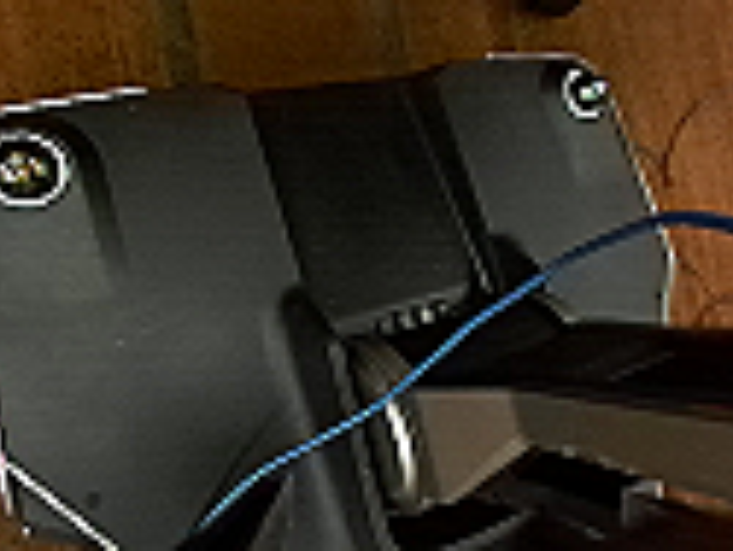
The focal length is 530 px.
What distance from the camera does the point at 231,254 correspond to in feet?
1.373

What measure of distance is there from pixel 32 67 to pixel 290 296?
47.5cm

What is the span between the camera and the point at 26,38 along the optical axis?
2.074 feet

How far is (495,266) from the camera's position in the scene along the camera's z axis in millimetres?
507

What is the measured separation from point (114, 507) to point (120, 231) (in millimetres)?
194

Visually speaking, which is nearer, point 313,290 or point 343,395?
point 343,395

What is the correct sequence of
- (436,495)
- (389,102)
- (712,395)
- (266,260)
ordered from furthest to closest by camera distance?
(389,102)
(266,260)
(436,495)
(712,395)

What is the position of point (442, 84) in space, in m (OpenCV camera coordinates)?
(0.076, -0.190, 0.529)

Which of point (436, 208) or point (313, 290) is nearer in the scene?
point (313, 290)

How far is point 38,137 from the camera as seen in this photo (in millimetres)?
378

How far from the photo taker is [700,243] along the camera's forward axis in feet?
3.537

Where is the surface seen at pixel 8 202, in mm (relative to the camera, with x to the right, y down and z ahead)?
(-247, -51, 369)

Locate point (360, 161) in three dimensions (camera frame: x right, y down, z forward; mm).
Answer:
(-6, -111, 516)

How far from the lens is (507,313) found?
0.423 metres

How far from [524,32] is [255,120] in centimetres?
66.2

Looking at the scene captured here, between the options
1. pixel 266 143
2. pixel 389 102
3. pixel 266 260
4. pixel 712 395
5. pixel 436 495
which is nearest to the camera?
pixel 712 395

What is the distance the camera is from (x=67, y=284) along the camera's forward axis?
380mm

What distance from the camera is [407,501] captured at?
1.188ft

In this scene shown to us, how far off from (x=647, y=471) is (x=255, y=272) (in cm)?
30.5

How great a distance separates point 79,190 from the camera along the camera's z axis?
39.2 cm

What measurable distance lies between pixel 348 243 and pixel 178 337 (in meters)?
0.170

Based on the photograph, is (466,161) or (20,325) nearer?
(20,325)

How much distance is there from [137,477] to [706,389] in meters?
0.349
